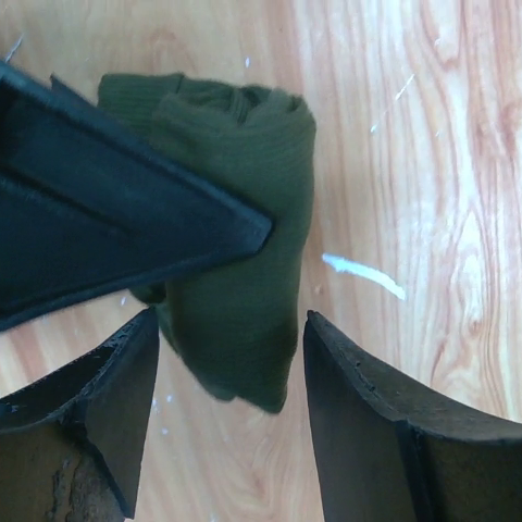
Prompt: Is the gripper's aim off the fabric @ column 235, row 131 by no more than 21 mm?
Response: no

Prompt: Would the hand remain short of the fabric following a 40 mm forward move along its axis?
Response: no

